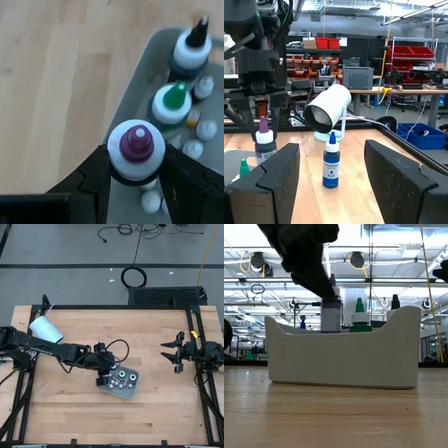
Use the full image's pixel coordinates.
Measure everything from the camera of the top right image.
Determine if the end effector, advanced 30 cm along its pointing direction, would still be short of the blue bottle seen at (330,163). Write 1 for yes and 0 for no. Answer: 0
